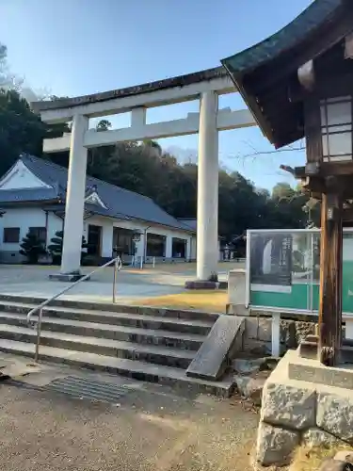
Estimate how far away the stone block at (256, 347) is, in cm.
479.5
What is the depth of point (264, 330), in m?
4.805
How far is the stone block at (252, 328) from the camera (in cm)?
491.0
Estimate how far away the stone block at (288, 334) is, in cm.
466.0
